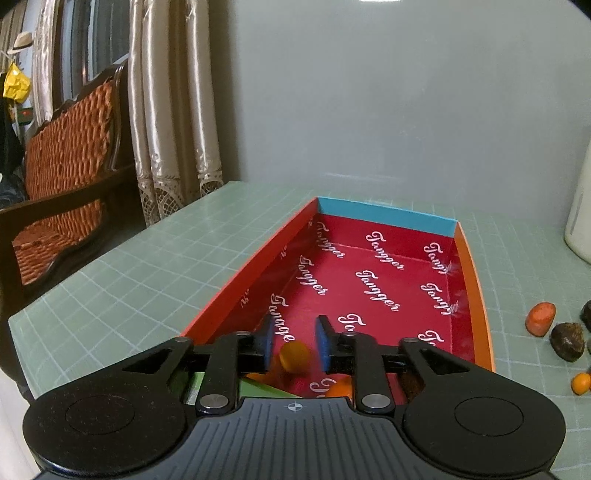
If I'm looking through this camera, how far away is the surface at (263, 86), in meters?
0.536 meters
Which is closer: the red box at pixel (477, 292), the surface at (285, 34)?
the red box at pixel (477, 292)
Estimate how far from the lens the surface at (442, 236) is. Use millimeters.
277 millimeters
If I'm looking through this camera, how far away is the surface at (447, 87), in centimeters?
37.9 centimeters
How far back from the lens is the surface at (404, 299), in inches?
9.7 inches
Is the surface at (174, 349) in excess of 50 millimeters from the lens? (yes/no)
yes
